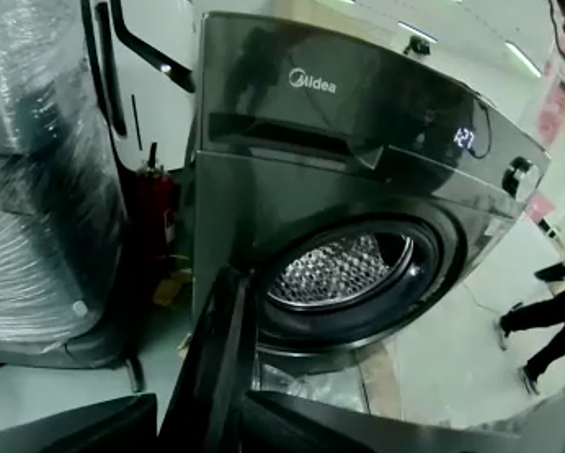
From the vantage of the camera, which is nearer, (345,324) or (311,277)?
(345,324)

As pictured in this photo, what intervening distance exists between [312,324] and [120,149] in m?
1.014

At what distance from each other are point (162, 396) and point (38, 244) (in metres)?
0.604

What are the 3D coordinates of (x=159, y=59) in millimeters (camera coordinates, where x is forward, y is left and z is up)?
(798, 405, 658)

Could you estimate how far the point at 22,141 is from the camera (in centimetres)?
23.4

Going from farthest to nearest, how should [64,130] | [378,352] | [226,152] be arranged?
[378,352] → [64,130] → [226,152]

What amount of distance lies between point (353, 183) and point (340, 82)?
11.8 centimetres

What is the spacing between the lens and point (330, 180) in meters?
0.313

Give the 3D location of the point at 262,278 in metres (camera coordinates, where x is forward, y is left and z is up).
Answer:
(0.392, 0.030, -0.082)

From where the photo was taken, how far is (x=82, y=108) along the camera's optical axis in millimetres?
406

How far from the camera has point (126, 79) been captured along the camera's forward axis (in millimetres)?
770

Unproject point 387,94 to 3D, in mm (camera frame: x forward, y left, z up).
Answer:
(259, -114, 137)

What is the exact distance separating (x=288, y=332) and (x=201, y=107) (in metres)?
0.541

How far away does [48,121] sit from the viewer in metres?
0.282

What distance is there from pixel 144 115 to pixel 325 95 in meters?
0.915

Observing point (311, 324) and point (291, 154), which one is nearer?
point (291, 154)

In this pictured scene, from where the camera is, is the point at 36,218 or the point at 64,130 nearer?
the point at 36,218

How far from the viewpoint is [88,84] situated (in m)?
0.440

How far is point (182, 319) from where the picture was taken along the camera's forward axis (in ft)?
2.629

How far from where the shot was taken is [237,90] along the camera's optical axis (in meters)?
0.235

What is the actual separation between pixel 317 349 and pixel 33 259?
687 mm

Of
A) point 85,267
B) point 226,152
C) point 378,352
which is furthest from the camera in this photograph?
point 378,352

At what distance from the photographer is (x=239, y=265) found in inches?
15.21
